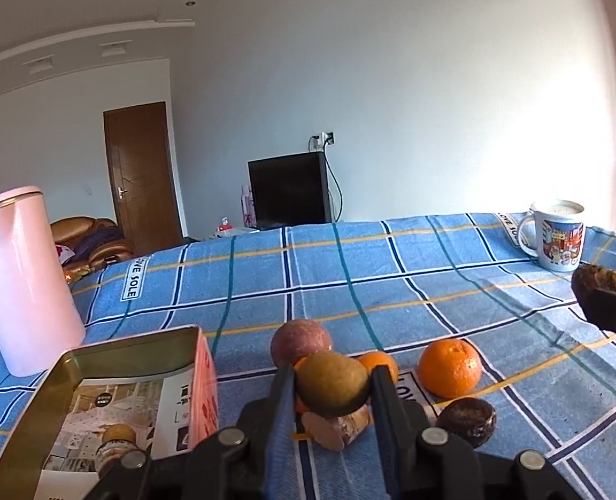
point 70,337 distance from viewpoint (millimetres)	325
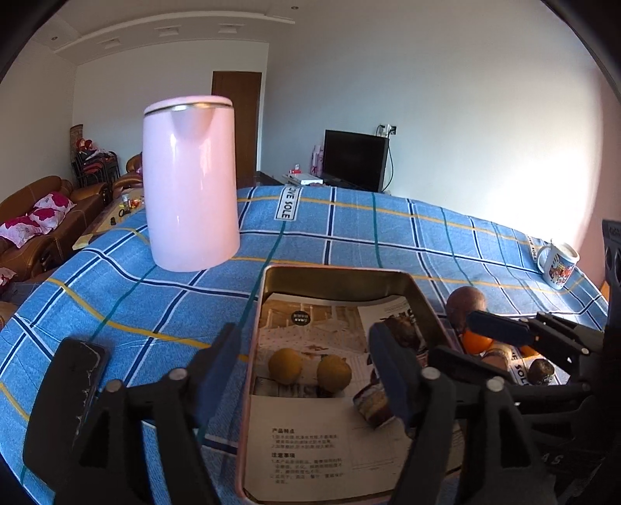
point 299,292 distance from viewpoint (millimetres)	246
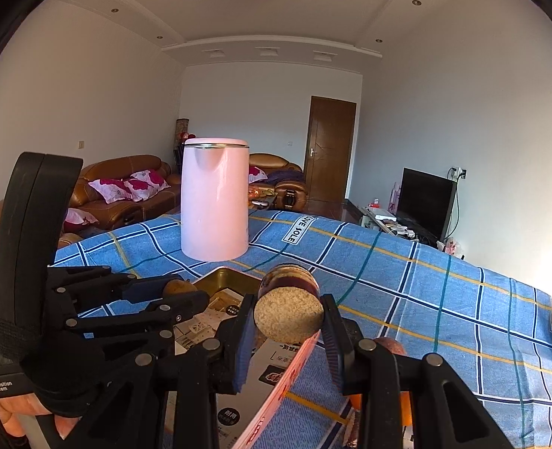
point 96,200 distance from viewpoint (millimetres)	1736
